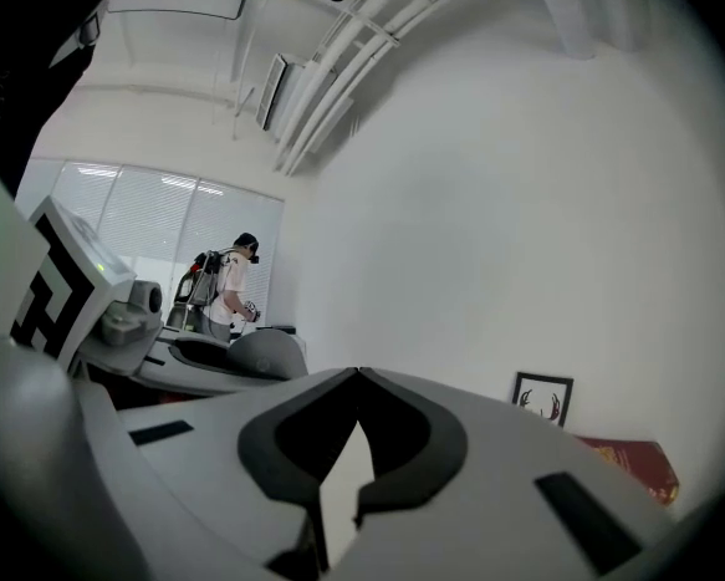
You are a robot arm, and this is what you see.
am i right that the mouse @ 269,352 is further from camera than the spot at 422,239
Yes or no?
Answer: No.
am i right that the spot at 307,194 is further from camera than the spot at 287,342
Yes or no?
Answer: Yes.
am i right that the spot at 356,304 is further from camera than the spot at 311,235
Yes or no?
Answer: No.
am i right that the spot at 496,241 is further from camera than the spot at 398,136
Yes or no?
Answer: No.
What's the spatial distance between the mouse @ 269,352 and the spot at 398,136? In millimetres, please.
Answer: Roughly 1299 millimetres.
how far is the spot at 356,304 from the spot at 422,239 in real life
In millimetres, please.
Answer: Roughly 550 millimetres.
